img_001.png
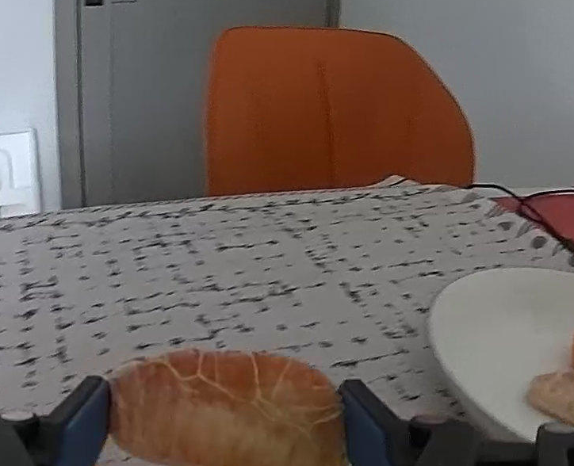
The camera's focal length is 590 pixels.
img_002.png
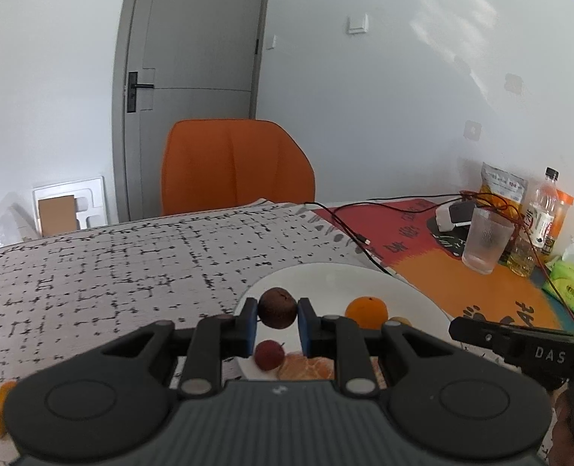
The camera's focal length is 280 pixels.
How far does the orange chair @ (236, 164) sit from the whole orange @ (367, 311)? 64.6 centimetres
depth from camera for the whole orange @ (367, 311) 24.5 centimetres
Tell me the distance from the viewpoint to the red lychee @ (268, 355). 19.9 centimetres
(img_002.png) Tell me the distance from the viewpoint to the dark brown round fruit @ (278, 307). 13.6 centimetres
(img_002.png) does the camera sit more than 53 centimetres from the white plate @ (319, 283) no
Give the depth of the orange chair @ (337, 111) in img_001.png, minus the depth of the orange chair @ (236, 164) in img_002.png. 12.2 centimetres
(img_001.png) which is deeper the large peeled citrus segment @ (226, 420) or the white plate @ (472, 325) the white plate
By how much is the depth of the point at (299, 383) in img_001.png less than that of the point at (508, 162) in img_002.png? 42.4 centimetres
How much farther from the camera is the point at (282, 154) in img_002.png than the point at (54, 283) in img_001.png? 43.8 centimetres
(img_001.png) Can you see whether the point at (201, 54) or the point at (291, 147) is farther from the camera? the point at (201, 54)
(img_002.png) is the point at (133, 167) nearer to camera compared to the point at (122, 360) no
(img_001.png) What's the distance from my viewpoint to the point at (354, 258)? 46.9 centimetres
